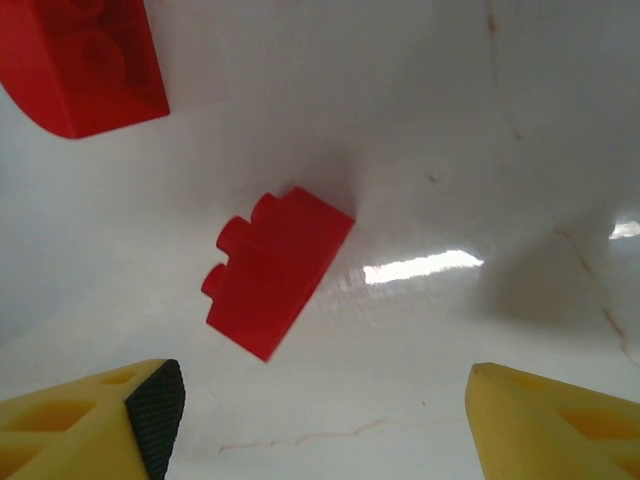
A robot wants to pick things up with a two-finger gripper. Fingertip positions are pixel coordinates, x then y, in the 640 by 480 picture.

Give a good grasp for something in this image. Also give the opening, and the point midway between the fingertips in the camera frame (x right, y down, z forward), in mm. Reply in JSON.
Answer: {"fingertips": [[216, 208], [362, 295]], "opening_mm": 48, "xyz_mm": [-8, 3, 110]}

